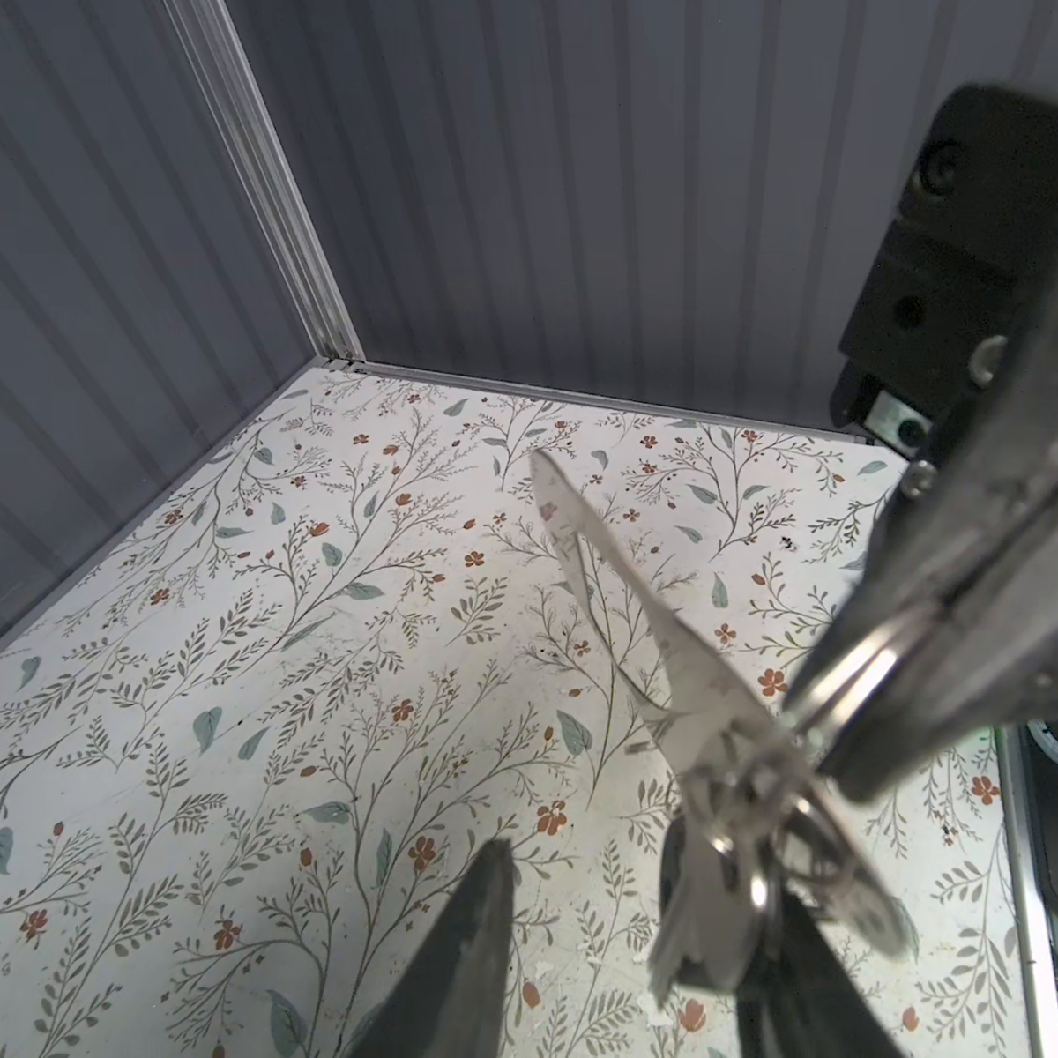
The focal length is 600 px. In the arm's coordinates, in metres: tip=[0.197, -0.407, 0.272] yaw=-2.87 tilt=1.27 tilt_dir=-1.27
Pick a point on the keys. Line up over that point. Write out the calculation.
Keys: pixel (715, 904)
Where the gripper would land: below the image
Error right in the image ≈ 0.014 m
Error up in the image ≈ -0.011 m (measured in the arm's xy plane; from this camera angle, the point appears above the landing spot)
Image right, in the arm's axes = (cos(yaw), sin(yaw)) = (cos(-2.87), sin(-2.87)) = (-0.963, -0.268)
Image up, in the arm's axes = (-sin(yaw), cos(yaw)) = (0.268, -0.963)
Move = error right × image right + error up × image up = 0.014 × (-0.963, -0.268) + (-0.011) × (0.268, -0.963) = (-0.016, 0.007) m
Target = tip + move = (0.197, -0.407) + (-0.016, 0.007) = (0.181, -0.400) m
Length of the move = √((-0.016)² + 0.007²) = 0.017 m
Lined up to begin with (within 0.02 m)? 0.017 < 0.02, so yes
